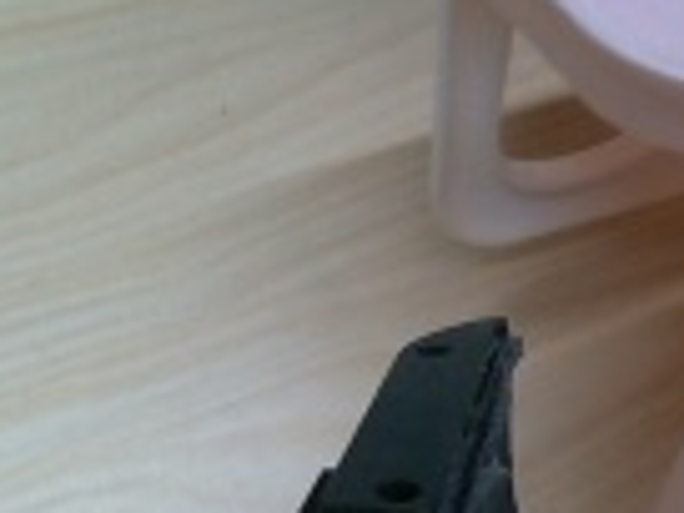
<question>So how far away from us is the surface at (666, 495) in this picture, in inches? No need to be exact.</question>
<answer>8in.</answer>
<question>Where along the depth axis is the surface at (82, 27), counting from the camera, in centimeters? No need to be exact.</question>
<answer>34cm.</answer>
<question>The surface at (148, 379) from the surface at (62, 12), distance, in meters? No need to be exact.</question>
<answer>0.13m.</answer>
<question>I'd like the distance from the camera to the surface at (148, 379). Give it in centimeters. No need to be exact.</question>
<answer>27cm.</answer>
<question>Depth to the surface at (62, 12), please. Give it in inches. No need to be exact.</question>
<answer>14in.</answer>
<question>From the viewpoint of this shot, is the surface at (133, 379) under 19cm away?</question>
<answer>No.</answer>
